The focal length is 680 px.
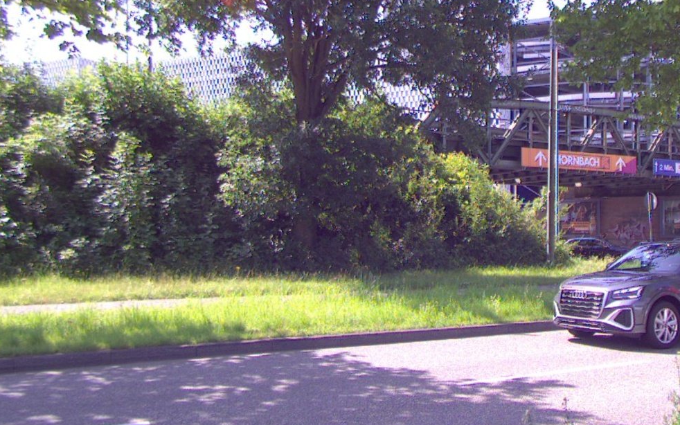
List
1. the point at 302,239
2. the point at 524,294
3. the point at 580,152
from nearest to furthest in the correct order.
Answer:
the point at 524,294 → the point at 302,239 → the point at 580,152

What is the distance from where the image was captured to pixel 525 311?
11459 mm

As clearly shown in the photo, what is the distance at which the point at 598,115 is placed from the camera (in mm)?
40266

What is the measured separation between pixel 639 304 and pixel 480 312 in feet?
8.63

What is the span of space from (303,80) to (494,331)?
45.3 ft

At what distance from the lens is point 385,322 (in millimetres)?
10290

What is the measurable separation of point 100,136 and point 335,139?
7.81 m

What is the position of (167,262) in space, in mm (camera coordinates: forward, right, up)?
(20959, -5040, -1441)

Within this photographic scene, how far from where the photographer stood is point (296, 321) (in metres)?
10.2

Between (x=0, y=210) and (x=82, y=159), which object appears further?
(x=82, y=159)

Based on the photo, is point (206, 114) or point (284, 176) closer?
point (284, 176)

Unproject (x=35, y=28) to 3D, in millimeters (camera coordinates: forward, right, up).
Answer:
(10635, -4426, 2604)

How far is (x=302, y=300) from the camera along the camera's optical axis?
12.1 metres

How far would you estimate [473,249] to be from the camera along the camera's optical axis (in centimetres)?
2554

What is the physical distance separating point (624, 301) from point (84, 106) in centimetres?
2113

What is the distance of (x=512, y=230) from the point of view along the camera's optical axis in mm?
25845

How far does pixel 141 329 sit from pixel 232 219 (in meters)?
15.2

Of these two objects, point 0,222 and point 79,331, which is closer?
point 79,331

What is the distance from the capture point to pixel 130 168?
22.1 metres

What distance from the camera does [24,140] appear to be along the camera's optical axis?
75.1 ft

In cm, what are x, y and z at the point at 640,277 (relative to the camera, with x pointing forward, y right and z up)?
(973, 447, -94)

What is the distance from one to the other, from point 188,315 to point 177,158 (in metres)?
15.9

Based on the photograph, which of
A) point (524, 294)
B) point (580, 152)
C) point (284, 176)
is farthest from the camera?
point (580, 152)
